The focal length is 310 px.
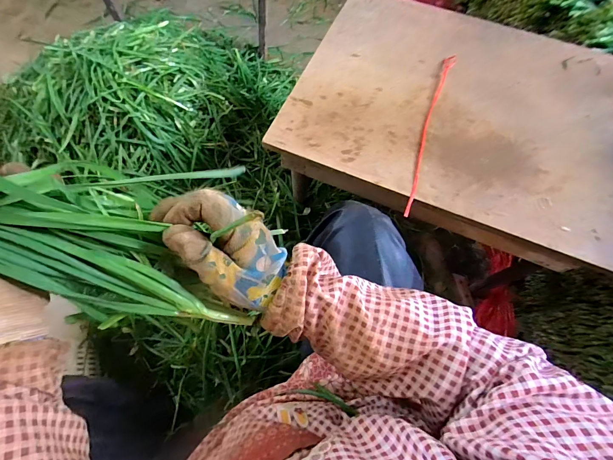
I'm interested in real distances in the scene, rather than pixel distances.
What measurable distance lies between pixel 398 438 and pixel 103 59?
78.1 cm

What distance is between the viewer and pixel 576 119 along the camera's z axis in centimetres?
53.5

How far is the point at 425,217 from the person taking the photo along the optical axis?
21.94 inches

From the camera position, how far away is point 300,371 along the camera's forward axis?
433 mm

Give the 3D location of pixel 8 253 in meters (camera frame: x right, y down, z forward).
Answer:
(-0.210, 0.016, 0.218)

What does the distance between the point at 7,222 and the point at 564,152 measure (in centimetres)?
70.2

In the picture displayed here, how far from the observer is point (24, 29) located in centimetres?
111.3

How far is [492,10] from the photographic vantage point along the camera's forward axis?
1009 mm

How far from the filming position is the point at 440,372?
0.830ft

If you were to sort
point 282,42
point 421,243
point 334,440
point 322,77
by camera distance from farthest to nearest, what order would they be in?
1. point 282,42
2. point 421,243
3. point 322,77
4. point 334,440

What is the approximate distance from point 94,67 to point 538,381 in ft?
2.685

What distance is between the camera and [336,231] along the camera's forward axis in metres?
0.432

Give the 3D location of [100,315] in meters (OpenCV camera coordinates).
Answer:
(-0.174, 0.072, 0.260)

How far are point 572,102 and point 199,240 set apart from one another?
2.325 feet

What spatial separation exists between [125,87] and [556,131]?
2.597 ft

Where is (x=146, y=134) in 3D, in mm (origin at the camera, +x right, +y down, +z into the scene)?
(-324, -193, 625)

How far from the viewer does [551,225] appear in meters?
0.473

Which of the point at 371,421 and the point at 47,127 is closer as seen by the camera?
the point at 371,421

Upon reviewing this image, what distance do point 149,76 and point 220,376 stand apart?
613 millimetres

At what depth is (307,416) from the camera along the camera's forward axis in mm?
321

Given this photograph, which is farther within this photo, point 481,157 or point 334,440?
point 481,157

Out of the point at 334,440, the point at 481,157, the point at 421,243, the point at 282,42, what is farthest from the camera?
the point at 282,42

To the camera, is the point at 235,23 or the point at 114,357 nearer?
the point at 114,357
